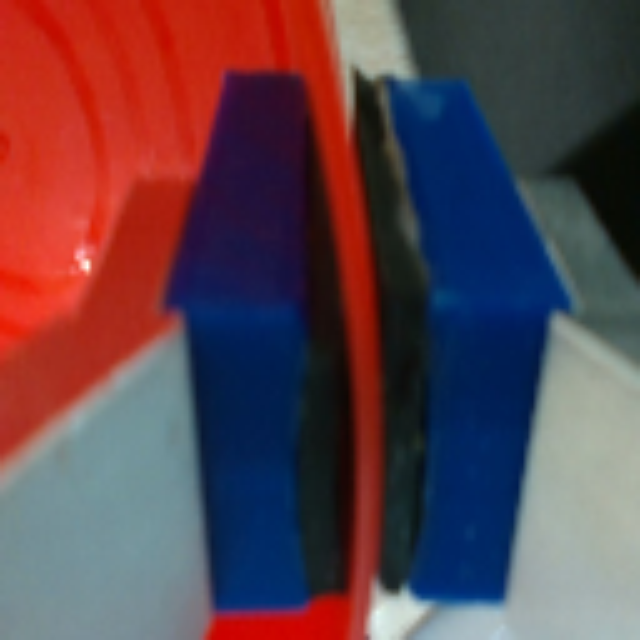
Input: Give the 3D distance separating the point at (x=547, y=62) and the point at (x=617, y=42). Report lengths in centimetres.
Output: I get 4.7 centimeters.
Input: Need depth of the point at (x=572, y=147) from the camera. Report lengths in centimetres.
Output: I'd say 39.6 centimeters.
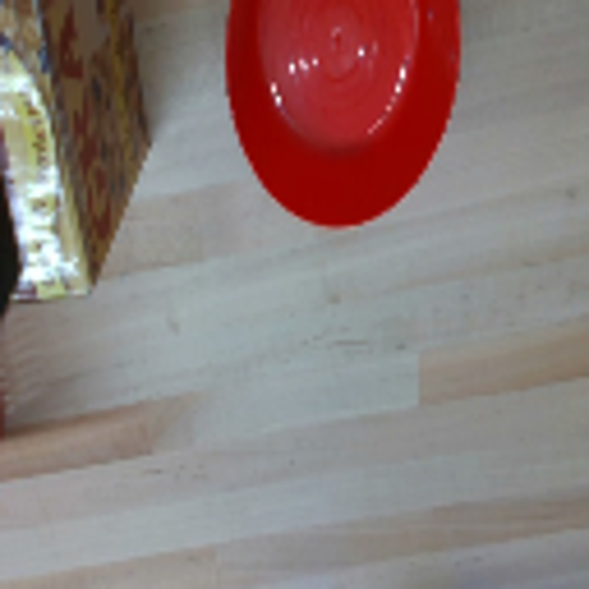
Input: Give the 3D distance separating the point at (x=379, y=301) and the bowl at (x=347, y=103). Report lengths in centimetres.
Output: I get 10.0 centimeters.
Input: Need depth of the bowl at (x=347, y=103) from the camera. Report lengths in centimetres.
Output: I'd say 33.6 centimeters.
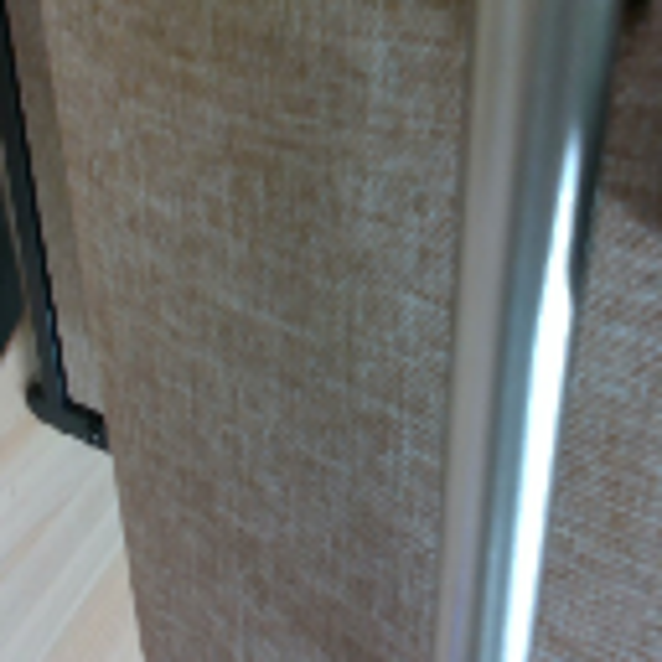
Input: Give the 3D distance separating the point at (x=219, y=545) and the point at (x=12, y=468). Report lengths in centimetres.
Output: I get 32.3 centimeters.
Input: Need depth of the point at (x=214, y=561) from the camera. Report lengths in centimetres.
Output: I'd say 14.8 centimeters.
